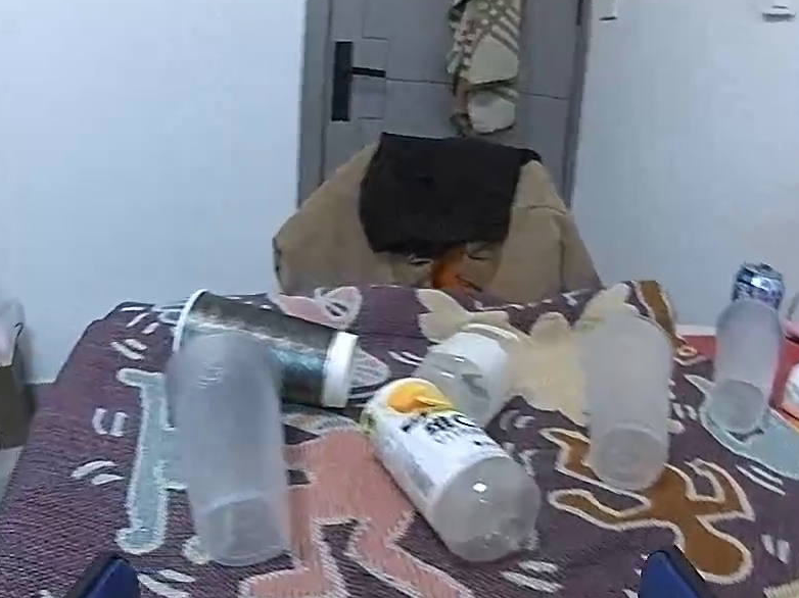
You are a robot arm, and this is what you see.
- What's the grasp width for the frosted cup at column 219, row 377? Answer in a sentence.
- The estimated width of the frosted cup at column 219, row 377 is 61 millimetres.
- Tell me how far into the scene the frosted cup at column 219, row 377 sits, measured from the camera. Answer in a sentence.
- Judging by eye, the frosted cup at column 219, row 377 is 390 millimetres from the camera.
